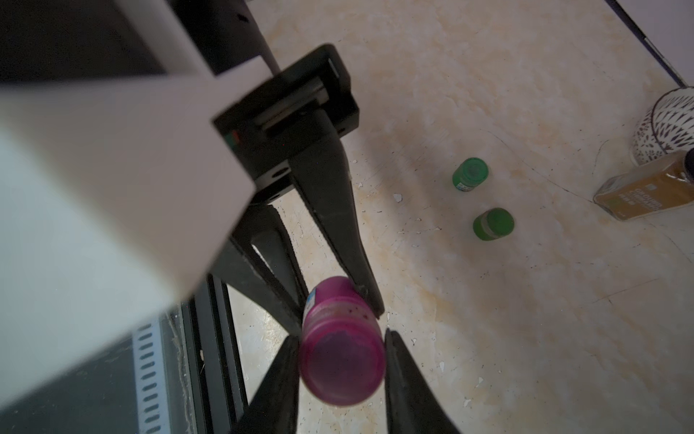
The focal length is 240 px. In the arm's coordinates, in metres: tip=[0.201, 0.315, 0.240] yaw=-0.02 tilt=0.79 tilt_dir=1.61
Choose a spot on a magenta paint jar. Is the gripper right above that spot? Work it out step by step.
Magenta paint jar: at (343, 350)
Spot straight below the gripper: (340, 347)
Gap right in the picture ≈ 0.002 m
Gap up in the picture ≈ 0.001 m
Picture right, in the arm's axes = (cos(yaw), sin(yaw)) = (cos(-0.02), sin(-0.02)) = (1.000, -0.020)
Picture up, in the arm's axes = (-sin(yaw), cos(yaw)) = (0.020, 1.000)
Move = gap right * picture right + gap up * picture up = 0.002 * (1.000, -0.020) + 0.001 * (0.020, 1.000) = (0.002, 0.001) m
Goal = tip + move = (0.201, 0.315) + (0.002, 0.001) = (0.203, 0.316) m
Distance to move = sqrt(0.002^2 + 0.001^2) = 0.002 m
Lined up (within 0.02 m)? 0.002 < 0.02, so yes
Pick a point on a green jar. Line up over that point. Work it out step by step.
Green jar: at (495, 223)
Spot straight below the gripper: (340, 347)
Gap right in the picture ≈ 0.174 m
Gap up in the picture ≈ 0.096 m
Picture right, in the arm's axes = (cos(yaw), sin(yaw)) = (cos(-0.02), sin(-0.02)) = (1.000, -0.020)
Picture up, in the arm's axes = (-sin(yaw), cos(yaw)) = (0.020, 1.000)
Move = gap right * picture right + gap up * picture up = 0.174 * (1.000, -0.020) + 0.096 * (0.020, 1.000) = (0.176, 0.093) m
Goal = tip + move = (0.201, 0.315) + (0.176, 0.093) = (0.377, 0.408) m
Distance to move = sqrt(0.176^2 + 0.093^2) = 0.199 m
Lined up before moving (within 0.02 m)? 0.199 >= 0.02, so no
